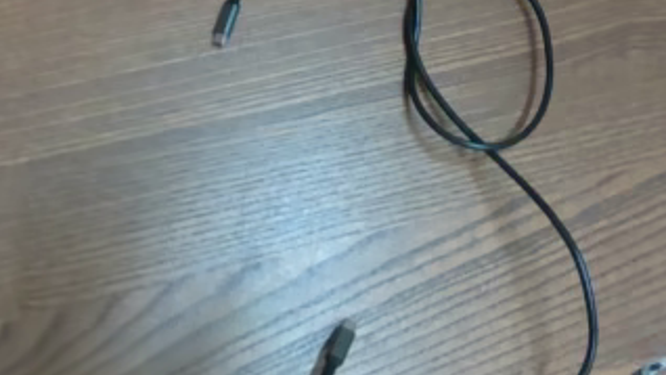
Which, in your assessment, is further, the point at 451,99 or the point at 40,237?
the point at 451,99

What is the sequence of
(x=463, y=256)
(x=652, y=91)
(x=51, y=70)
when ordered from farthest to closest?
(x=652, y=91) > (x=463, y=256) > (x=51, y=70)

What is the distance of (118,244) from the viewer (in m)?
0.401

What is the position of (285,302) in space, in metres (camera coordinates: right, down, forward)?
(-0.029, 0.070, 0.415)

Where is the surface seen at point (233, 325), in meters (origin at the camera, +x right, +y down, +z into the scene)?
(-0.060, 0.082, 0.406)

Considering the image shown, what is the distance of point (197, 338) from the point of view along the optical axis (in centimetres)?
40.1

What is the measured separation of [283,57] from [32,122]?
162 millimetres

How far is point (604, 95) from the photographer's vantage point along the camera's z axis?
19.13 inches

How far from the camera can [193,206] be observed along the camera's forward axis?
414 mm

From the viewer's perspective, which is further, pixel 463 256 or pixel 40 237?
pixel 463 256

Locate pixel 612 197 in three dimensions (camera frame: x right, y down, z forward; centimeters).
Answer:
(18.9, 0.7, 47.3)

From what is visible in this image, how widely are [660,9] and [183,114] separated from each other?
1.169 feet

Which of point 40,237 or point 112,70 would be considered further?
point 112,70

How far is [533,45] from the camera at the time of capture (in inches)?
18.96

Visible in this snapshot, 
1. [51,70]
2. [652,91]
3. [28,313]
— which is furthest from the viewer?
[652,91]

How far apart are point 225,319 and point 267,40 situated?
0.589ft

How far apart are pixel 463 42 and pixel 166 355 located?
0.925 feet

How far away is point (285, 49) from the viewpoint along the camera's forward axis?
0.444 m

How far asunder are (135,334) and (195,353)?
0.037 m

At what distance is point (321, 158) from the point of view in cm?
43.6

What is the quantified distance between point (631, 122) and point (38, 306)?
408 mm

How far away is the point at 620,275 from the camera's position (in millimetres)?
463

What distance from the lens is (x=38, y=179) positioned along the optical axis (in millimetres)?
398
